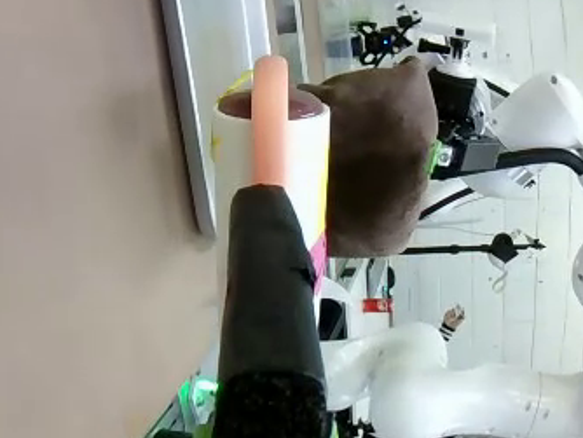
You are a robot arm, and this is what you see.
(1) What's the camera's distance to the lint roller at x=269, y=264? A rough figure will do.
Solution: 14 cm
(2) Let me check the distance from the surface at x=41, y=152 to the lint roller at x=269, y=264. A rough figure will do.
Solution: 34 cm
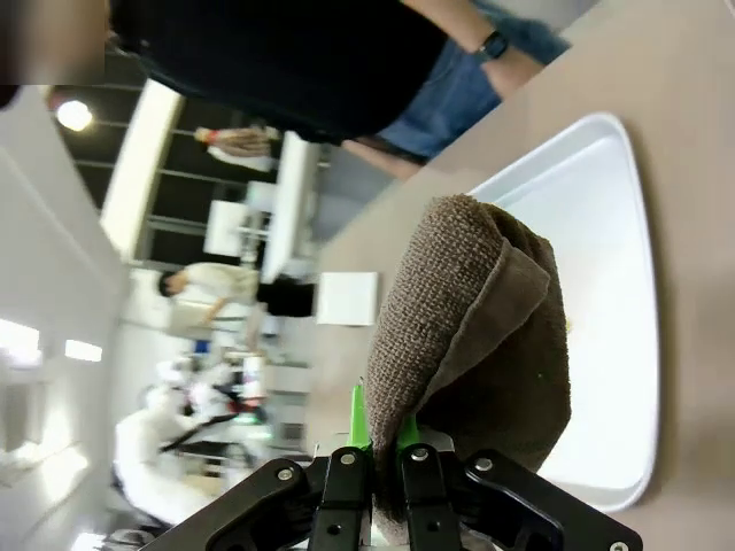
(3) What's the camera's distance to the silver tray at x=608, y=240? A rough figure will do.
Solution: 35 cm
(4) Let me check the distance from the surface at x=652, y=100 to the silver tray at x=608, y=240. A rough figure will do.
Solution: 14 cm
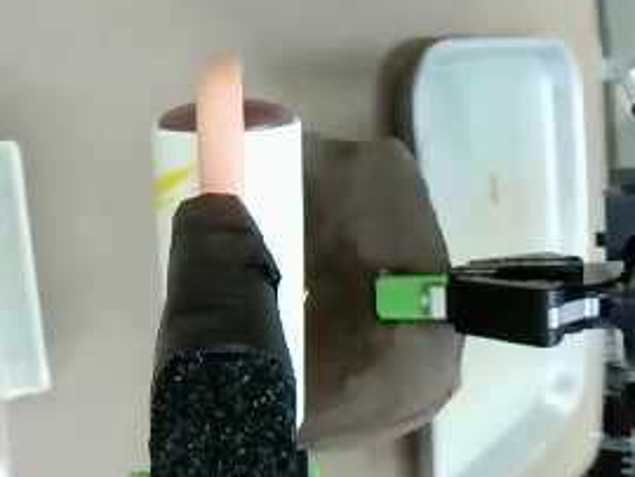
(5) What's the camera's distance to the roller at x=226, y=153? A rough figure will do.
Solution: 16 cm
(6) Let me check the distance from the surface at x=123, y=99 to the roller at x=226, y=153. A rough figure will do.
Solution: 24 cm
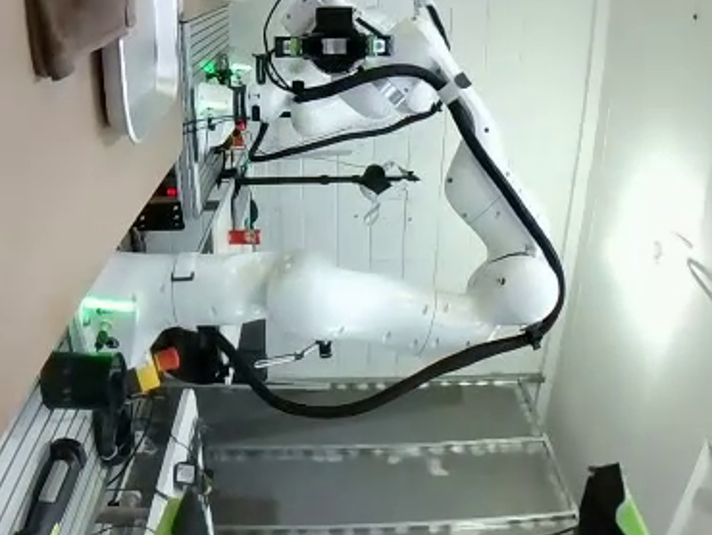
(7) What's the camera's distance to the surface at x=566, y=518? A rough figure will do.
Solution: 349 cm
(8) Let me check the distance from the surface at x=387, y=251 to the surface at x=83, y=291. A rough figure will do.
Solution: 337 cm
